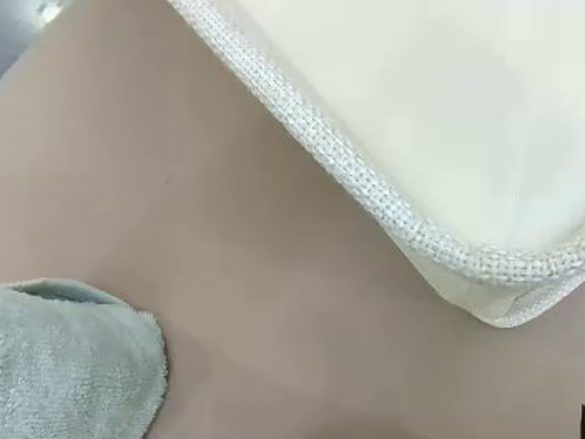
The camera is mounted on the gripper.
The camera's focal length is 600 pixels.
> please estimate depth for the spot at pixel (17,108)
33 centimeters
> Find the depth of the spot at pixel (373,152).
26 centimeters
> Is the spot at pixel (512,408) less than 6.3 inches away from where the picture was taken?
no
